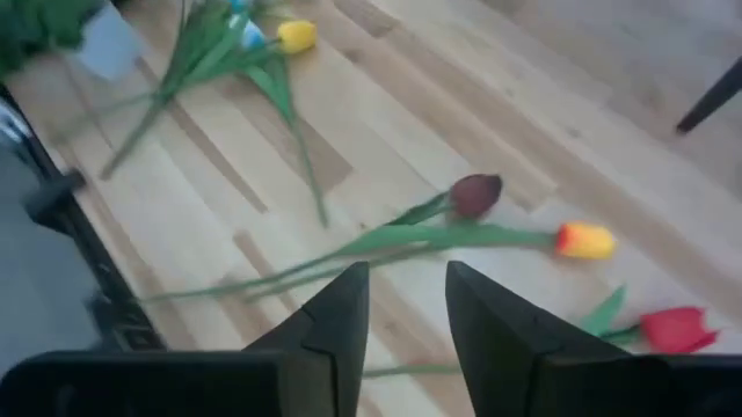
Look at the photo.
In a Ken Burns effect going from the maroon tulip at [478, 189] to the yellow tulip at [297, 30], does the view drift right or left?
left

To swap the places of the maroon tulip at [478, 189] and the yellow tulip at [297, 30], which way in the image must the maroon tulip at [478, 189] move, left or right?
left

